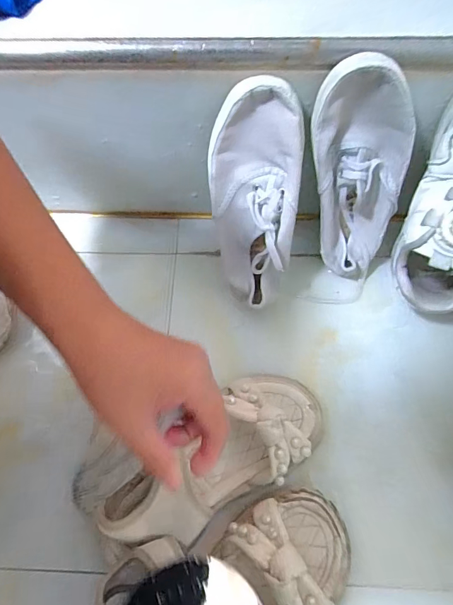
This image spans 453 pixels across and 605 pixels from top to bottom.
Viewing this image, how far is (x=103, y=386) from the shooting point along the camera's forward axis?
221 mm

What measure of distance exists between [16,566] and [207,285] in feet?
0.979

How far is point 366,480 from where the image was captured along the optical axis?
13.41 inches

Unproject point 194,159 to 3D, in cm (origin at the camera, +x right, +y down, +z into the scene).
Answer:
(-3.1, -13.8, 37.8)

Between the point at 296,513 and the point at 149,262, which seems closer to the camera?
the point at 296,513

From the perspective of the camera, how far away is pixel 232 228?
1.194 ft

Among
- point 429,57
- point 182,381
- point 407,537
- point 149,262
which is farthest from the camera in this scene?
point 149,262

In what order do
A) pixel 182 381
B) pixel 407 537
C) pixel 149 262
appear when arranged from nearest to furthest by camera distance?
pixel 182 381
pixel 407 537
pixel 149 262

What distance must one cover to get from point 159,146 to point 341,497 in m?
0.353

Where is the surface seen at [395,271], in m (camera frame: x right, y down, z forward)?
(0.154, -0.028, 0.357)

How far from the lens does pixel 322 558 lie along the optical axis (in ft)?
0.978

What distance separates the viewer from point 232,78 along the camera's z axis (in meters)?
0.298

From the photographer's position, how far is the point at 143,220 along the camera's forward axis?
0.460m

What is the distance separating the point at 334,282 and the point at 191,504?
0.254 meters

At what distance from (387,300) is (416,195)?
0.117 metres

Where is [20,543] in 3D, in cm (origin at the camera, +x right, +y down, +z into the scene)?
(-17.3, 20.2, 33.0)

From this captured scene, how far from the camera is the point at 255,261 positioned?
367 millimetres

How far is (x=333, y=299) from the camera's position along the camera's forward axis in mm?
410

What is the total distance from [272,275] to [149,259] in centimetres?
14.8

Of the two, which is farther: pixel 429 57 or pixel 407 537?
pixel 407 537

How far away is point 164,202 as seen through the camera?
0.437 metres

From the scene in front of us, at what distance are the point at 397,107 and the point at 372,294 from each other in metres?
0.182
